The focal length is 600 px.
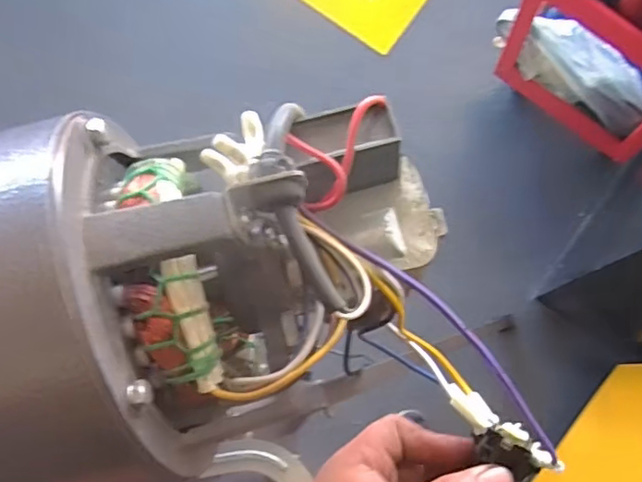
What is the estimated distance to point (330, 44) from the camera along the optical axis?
158.1 cm

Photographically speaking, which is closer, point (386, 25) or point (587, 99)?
point (587, 99)

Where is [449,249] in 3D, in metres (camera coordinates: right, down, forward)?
(0.327, 0.024, 1.478)

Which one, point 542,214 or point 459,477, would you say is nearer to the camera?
point 459,477

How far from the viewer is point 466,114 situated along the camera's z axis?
4.713 ft

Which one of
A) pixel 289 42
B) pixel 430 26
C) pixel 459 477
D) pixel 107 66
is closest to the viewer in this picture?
pixel 459 477

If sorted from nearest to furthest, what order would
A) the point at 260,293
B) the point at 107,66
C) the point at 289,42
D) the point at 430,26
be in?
the point at 260,293
the point at 430,26
the point at 289,42
the point at 107,66

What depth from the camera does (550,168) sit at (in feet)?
4.280

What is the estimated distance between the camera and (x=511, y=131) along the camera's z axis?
54.02 inches

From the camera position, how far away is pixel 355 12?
150.8 cm

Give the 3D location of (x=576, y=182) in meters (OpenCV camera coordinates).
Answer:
(0.562, -0.127, 1.271)

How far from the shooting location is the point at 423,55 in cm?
146.6

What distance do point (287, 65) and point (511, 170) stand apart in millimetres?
673

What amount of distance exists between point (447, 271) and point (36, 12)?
4.163ft

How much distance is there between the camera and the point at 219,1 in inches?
66.61

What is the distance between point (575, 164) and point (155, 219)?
124.7 cm

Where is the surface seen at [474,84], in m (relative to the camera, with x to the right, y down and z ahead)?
(0.367, -0.364, 1.422)

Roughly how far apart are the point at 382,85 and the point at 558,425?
90.6 cm

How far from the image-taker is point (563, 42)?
1.143 m

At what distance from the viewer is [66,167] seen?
0.196m

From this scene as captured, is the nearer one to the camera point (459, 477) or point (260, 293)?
point (260, 293)

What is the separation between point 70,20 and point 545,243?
1.377 metres

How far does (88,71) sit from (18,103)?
209 mm
